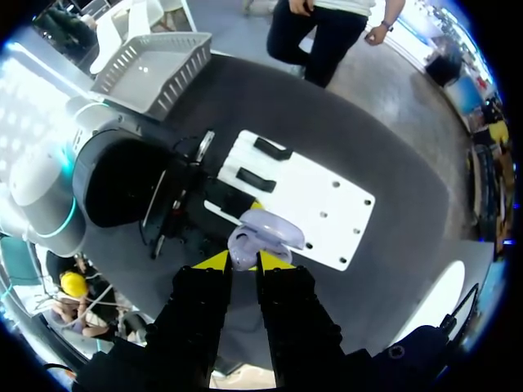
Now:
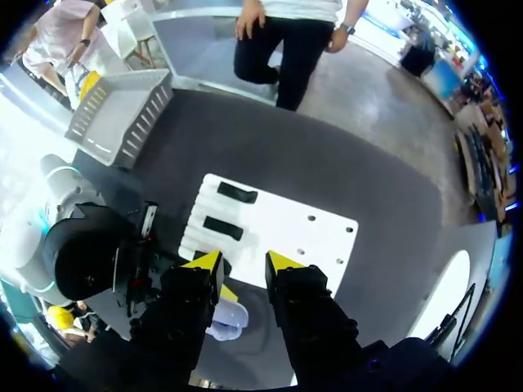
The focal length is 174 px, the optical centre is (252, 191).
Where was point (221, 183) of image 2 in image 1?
[258, 138]
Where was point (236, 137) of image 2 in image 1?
[273, 102]
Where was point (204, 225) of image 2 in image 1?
[237, 176]
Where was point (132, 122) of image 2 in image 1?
[172, 75]
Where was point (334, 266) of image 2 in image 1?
[351, 236]
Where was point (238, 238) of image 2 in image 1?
[270, 191]
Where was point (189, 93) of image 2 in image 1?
[227, 59]
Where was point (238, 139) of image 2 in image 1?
[274, 104]
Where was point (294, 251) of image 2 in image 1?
[317, 213]
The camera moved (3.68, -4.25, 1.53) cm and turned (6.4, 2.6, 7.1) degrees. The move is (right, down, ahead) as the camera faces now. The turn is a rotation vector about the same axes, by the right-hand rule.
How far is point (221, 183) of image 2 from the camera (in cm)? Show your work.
Same point in image 1: (258, 138)
Lens distortion: small
With the camera's turn undone = (258, 138) rotated by (-6.4, -2.6, -7.1) degrees = (245, 159)
Parallax in x = 245 - 221 = 24 px
Pixels from centre = 245 - 252 = -7 px
Depth = (focal length * move right - pixels from centre * move ahead) / parallax = (174 * 3.68 - (-7) * 1.53) / 24 = (640.32 - (-10.71)) / 24 = 651.03 / 24 = 27.1 cm
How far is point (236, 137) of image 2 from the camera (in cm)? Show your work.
Same point in image 1: (273, 102)
Lens distortion: too large to triangulate
Estimated depth ~ 31.5 cm
